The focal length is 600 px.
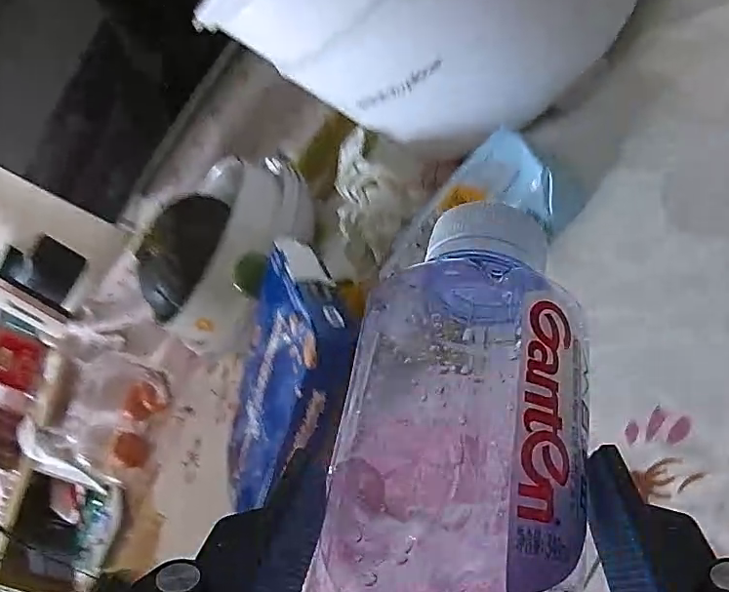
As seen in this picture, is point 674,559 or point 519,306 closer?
point 674,559

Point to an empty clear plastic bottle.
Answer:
[450, 536]

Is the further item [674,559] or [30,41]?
[30,41]

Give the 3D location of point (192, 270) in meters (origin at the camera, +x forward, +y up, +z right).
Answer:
(0.456, 0.020, -0.135)

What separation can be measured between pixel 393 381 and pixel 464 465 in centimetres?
2.4

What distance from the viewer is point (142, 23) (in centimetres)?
47.2

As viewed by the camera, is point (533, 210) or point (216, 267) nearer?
point (533, 210)

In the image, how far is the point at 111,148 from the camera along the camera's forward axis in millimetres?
540

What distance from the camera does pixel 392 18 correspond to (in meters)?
0.268

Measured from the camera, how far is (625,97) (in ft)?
0.911

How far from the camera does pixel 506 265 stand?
13.4cm

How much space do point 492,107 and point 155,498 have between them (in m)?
0.488

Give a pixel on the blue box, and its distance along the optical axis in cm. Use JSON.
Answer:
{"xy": [284, 380], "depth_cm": 30.9}

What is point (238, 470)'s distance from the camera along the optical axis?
0.376m

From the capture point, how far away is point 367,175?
348 mm

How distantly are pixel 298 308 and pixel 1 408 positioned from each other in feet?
2.826

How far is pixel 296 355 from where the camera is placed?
0.974ft

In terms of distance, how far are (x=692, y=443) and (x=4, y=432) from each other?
105.1 centimetres

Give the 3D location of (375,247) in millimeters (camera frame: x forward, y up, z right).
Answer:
(341, 28, 6)
